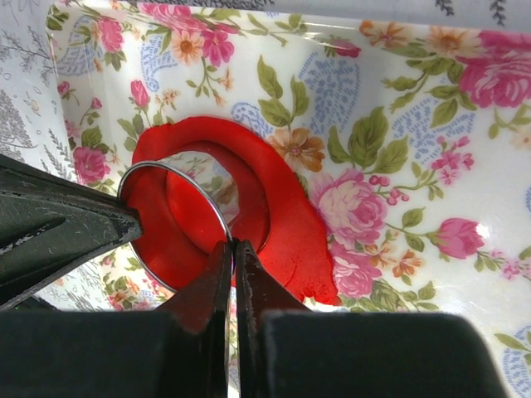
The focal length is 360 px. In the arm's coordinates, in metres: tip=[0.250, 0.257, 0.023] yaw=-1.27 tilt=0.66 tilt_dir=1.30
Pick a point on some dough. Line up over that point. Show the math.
Dough: pixel (296, 224)
Spot straight below the gripper: (257, 226)
Error right in the picture ≈ 0.015 m
Error up in the picture ≈ 0.003 m
Picture right, in the arm's axes = (cos(yaw), sin(yaw)) = (cos(-1.27), sin(-1.27)) = (0.296, -0.955)
Picture up, in the arm's axes = (-sin(yaw), cos(yaw)) = (0.955, 0.296)
Move = error right × picture right + error up × picture up = 0.015 × (0.296, -0.955) + 0.003 × (0.955, 0.296) = (0.007, -0.013) m
Goal = tip + move = (0.250, 0.257) + (0.007, -0.013) = (0.257, 0.244) m
Distance to move = √(0.007² + (-0.013)²) = 0.015 m
Already lined up (within 0.02 m)? 0.015 < 0.02, so yes
